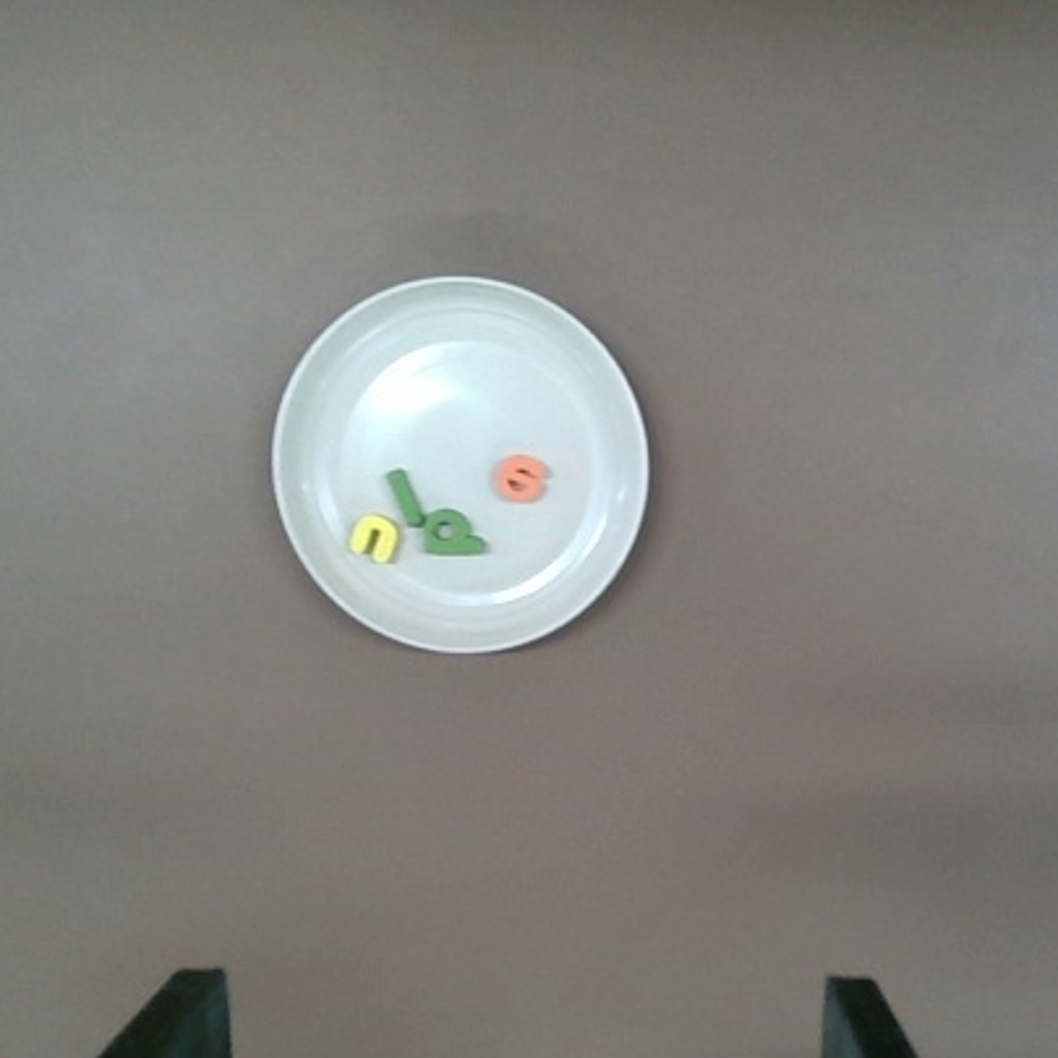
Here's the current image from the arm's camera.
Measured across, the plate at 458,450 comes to 20 centimetres.
